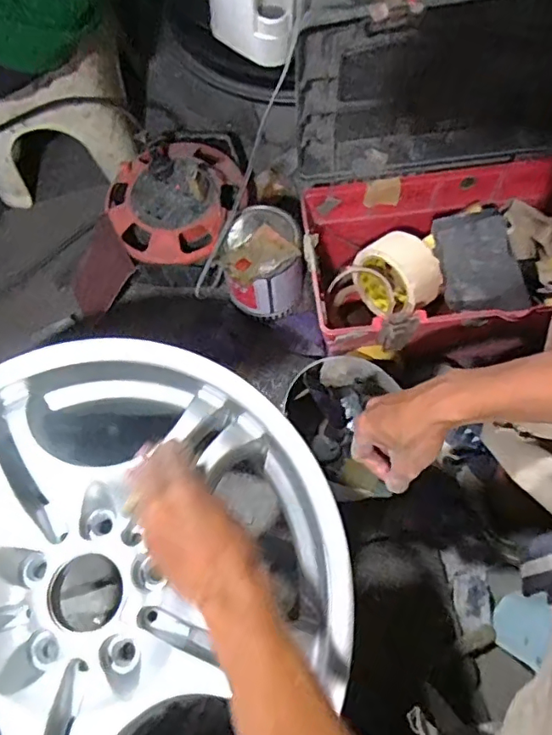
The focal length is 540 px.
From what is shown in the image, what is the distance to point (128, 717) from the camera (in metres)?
0.428

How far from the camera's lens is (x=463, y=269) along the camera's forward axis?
0.629 metres

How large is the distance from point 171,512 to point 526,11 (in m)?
0.515

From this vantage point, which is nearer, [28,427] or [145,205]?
[28,427]

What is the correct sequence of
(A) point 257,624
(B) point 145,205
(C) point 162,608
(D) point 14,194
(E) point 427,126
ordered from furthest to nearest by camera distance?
(D) point 14,194 → (B) point 145,205 → (E) point 427,126 → (C) point 162,608 → (A) point 257,624

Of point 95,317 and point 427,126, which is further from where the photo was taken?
point 95,317

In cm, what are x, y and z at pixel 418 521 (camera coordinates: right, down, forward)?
(17.3, 18.8, 65.7)

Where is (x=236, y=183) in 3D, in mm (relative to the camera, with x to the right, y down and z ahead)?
(-54, -251, 736)

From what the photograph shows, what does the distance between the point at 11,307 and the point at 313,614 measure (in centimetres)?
60.6

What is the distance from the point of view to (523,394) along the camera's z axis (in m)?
0.397

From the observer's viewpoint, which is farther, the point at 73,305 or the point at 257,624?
the point at 73,305

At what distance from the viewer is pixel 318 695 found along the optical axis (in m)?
0.308

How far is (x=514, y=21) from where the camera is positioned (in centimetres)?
48.6

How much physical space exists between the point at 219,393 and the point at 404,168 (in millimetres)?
359

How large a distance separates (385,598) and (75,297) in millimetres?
573

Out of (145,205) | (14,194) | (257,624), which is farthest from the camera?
(14,194)

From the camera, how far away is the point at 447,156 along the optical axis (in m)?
0.645

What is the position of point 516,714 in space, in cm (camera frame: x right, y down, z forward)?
(16.0, 23.0, 35.9)

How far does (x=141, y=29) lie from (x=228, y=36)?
441mm

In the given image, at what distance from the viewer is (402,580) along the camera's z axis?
621 millimetres

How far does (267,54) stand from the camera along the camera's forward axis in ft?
1.707

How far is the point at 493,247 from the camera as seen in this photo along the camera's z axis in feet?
2.098

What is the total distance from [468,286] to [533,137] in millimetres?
191
